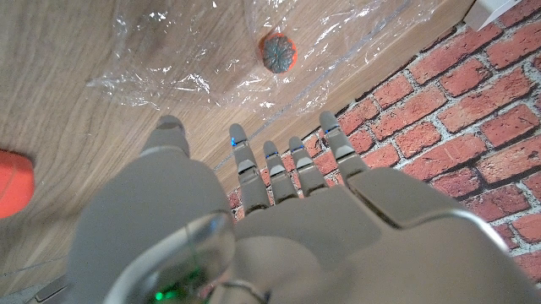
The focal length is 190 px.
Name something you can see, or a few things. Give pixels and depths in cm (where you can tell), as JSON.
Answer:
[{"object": "plastic wrap", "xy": [194, 59], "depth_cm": 20.9}, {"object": "red cap", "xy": [13, 181]}]

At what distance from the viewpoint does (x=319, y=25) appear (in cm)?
25.6

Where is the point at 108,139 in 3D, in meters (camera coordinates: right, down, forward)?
(-0.205, -0.020, 0.244)

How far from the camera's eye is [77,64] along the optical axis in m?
0.160

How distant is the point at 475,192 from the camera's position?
1.501ft

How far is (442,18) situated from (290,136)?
0.417 meters

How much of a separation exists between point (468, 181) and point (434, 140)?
0.379 feet

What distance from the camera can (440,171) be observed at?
48.7 cm

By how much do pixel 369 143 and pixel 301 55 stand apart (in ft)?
1.278

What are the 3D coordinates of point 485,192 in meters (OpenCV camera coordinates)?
(0.524, 0.080, 0.450)

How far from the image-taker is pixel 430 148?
1.637ft

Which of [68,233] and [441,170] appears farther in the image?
[441,170]

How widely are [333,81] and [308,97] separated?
6.3 centimetres

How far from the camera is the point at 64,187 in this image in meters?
0.278

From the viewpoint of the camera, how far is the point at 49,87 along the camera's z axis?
0.538 ft

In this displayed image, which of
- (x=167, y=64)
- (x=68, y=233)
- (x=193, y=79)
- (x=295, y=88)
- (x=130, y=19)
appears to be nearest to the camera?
(x=130, y=19)

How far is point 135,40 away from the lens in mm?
166

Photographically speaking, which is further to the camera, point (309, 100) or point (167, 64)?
point (309, 100)
